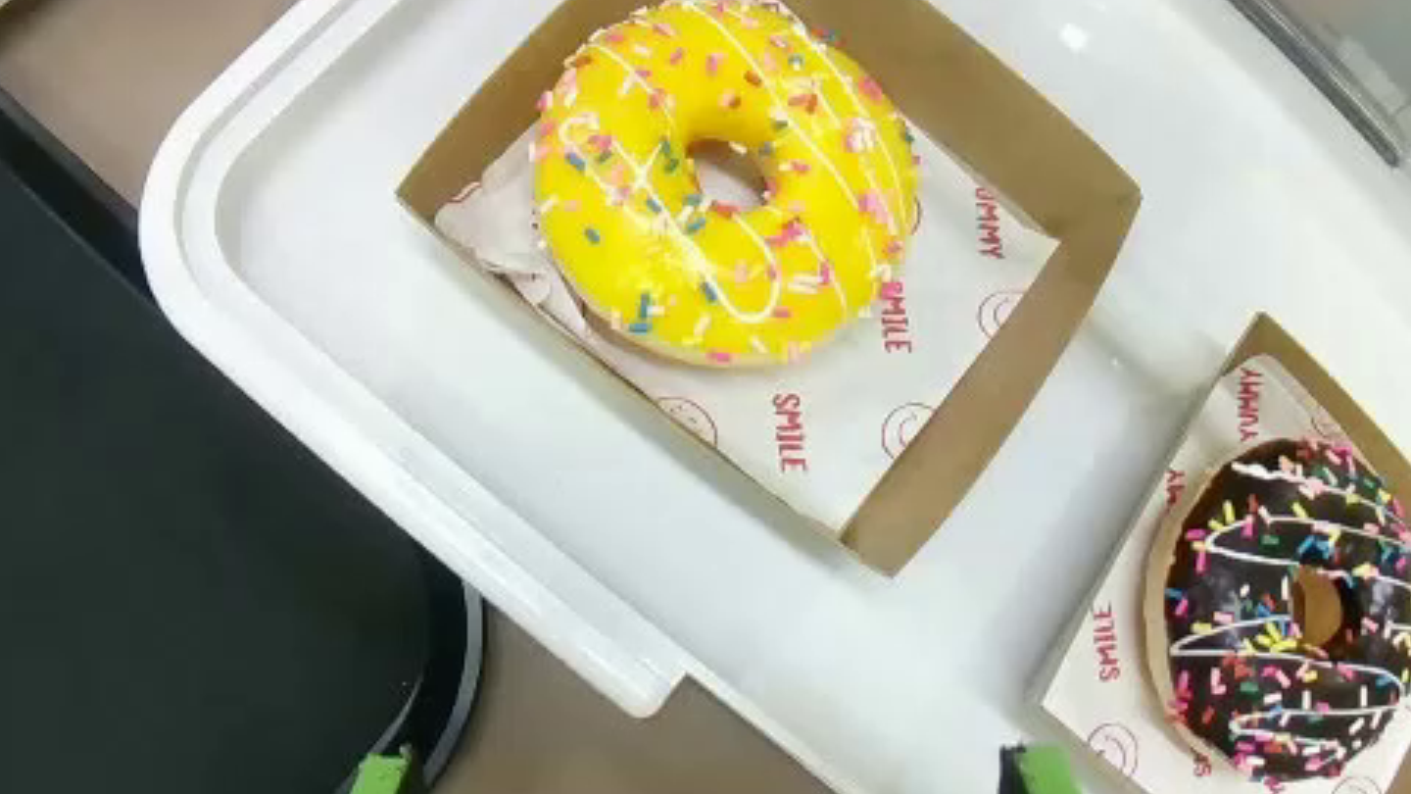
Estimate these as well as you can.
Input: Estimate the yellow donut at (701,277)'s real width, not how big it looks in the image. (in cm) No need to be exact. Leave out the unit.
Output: 9
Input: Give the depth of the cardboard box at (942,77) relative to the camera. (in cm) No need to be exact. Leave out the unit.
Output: 27
